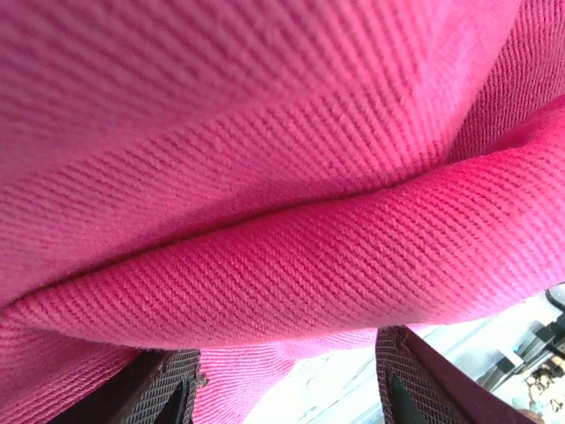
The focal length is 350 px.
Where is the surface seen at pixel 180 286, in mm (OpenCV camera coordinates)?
(-18, 13, 63)

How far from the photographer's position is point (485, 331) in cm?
42.7

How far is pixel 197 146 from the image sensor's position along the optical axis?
0.06 meters

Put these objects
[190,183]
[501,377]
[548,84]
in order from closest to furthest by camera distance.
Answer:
[190,183], [548,84], [501,377]

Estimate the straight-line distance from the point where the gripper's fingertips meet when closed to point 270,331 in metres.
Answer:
0.03

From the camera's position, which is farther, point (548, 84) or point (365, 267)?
point (548, 84)

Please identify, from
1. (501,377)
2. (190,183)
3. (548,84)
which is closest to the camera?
(190,183)

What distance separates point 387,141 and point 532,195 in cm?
2.6

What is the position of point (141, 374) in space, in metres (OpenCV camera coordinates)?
(-0.026, 0.029, 0.063)

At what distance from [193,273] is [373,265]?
3.3 centimetres

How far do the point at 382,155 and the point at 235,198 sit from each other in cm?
2.9

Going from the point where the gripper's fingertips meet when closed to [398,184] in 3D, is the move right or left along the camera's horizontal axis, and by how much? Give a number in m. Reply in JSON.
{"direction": "right", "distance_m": 0.022}

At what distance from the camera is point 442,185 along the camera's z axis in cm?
6.5

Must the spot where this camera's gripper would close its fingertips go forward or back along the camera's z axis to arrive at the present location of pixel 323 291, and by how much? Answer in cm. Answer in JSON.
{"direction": "back", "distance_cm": 3.2}

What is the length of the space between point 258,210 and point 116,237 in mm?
27

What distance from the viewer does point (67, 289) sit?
0.06 meters

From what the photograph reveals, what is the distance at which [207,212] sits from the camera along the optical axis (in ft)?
0.22

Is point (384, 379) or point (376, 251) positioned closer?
point (376, 251)

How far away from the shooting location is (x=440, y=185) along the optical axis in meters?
0.07

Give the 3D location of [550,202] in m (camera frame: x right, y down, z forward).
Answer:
(0.046, -0.002, 0.058)

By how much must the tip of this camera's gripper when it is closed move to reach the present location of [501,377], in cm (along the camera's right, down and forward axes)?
(48.4, 32.4, 65.8)

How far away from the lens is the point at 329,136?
2.33 inches

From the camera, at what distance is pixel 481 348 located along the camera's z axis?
49.8cm

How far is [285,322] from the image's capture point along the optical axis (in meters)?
0.07

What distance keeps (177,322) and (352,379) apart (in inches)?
9.03

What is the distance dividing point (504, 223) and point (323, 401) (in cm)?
23.9
